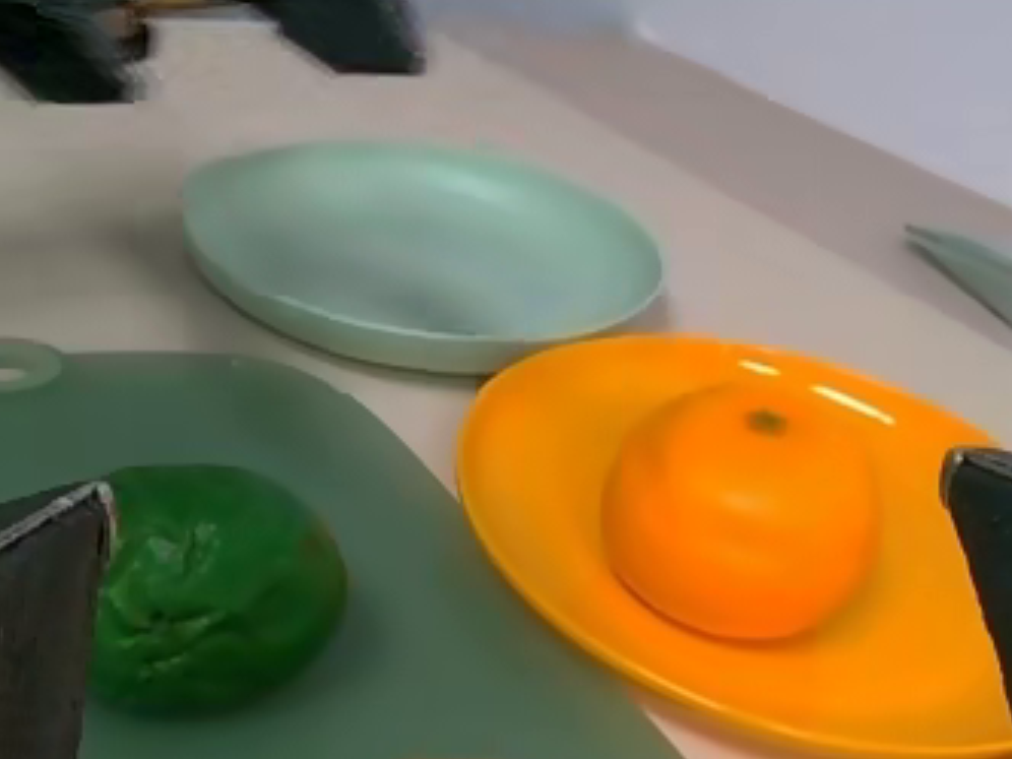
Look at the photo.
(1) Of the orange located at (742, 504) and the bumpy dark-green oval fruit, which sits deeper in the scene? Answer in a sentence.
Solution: It's the orange.
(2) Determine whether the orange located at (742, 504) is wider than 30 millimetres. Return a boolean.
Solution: True
